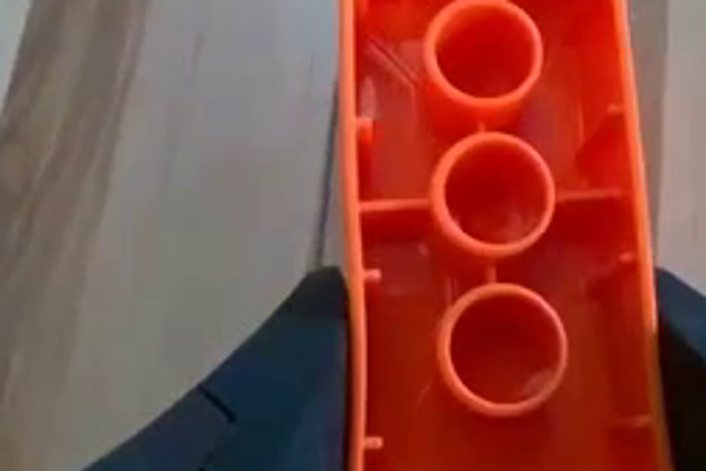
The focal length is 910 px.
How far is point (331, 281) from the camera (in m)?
0.10
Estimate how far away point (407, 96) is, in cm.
10.1
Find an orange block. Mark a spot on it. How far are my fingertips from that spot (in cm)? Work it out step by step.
Where the fingertips would meet: pixel (488, 309), depth ≈ 10.9 cm
Orange block: pixel (505, 416), depth ≈ 8.6 cm
Ahead = object depth − fingertip depth = 8.6 − 10.9 = -2.3 cm
Right of the fingertips ≈ -0.1 cm
Down from the fingertips ≈ 0.6 cm
Total distance = √(ahead² + right² + down²) = √((-2.3)² + (-0.1)² + 0.6²) = 2.4 cm
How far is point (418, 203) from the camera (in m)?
0.09
